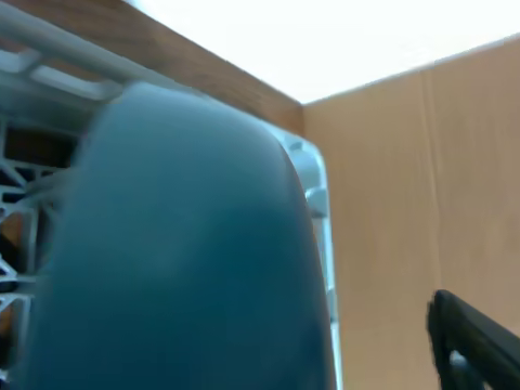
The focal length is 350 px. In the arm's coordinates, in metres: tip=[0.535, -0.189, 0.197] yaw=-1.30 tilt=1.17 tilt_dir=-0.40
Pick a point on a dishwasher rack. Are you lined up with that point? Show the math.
Dishwasher rack: pixel (25, 102)
Where the gripper would land, going straight down: (15, 324)
Offset right in the image ≈ -0.038 m, after correcting for the viewing angle (in raw pixels, the point is right of the landing spot)
Offset up in the image ≈ 0.106 m
Image right, in the arm's axes = (cos(yaw), sin(yaw)) = (cos(-1.30), sin(-1.30)) = (0.267, -0.964)
Image up, in the arm's axes = (-sin(yaw), cos(yaw)) = (0.964, 0.267)
Move = offset right · image right + offset up · image up = -0.038 · (0.267, -0.964) + 0.106 · (0.964, 0.267) = (0.092, 0.065) m
Target = tip + move = (0.535, -0.189) + (0.092, 0.065) = (0.627, -0.124) m
Length of the move = √(0.092² + 0.065²) = 0.113 m
Lined up (within 0.02 m)? 0.113 ≥ 0.02, so no
